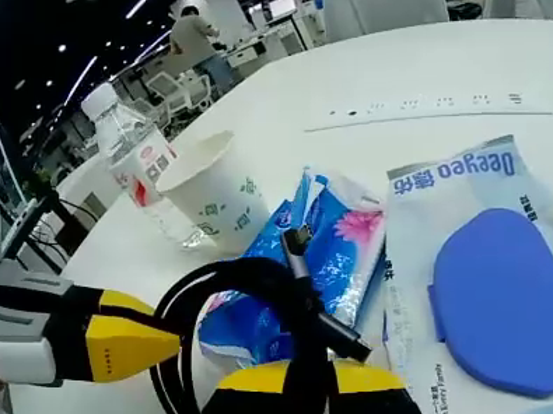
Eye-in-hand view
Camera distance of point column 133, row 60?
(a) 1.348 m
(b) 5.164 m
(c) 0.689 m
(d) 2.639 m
(b) 5.164 m
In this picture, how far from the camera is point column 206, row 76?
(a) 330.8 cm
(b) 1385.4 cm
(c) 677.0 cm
(a) 330.8 cm
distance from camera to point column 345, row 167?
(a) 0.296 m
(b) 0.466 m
(a) 0.296 m
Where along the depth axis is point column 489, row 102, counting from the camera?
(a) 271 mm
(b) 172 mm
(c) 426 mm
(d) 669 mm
(a) 271 mm
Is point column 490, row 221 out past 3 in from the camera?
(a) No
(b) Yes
(b) Yes
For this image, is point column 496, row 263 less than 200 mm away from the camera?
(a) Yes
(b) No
(a) Yes
